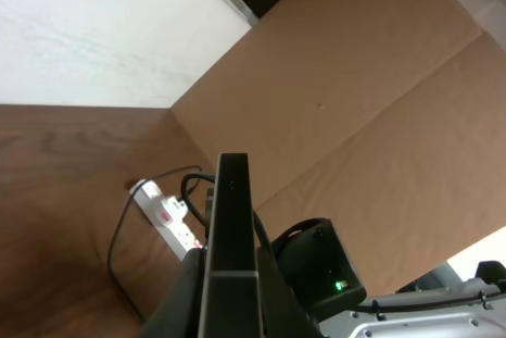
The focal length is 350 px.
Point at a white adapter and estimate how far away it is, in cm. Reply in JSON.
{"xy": [164, 209], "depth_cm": 63.6}
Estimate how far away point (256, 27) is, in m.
1.009
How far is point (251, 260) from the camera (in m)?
0.075
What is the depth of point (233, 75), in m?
1.042
